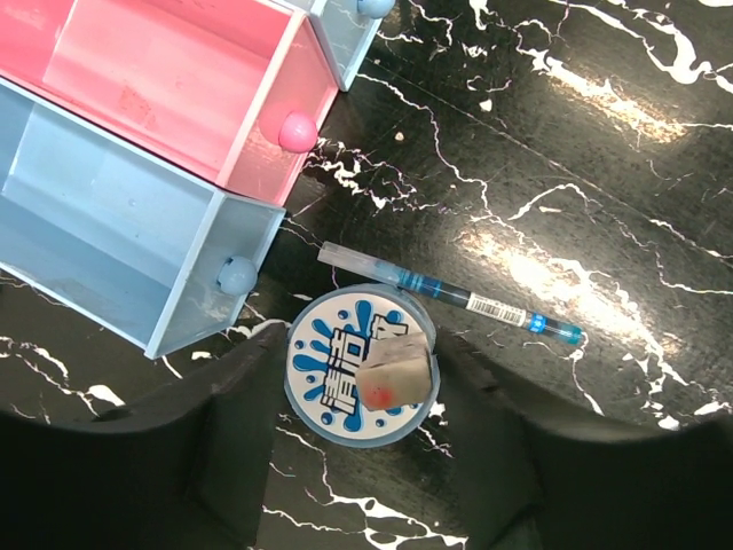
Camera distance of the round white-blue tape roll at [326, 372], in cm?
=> Approx. 17.8 cm
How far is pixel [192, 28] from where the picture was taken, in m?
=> Approx. 0.247 m
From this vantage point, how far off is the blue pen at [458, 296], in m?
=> Approx. 0.232 m
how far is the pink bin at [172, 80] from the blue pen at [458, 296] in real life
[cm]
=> Approx. 20.0 cm
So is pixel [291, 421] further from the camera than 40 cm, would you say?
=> No
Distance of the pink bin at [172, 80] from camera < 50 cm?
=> Yes
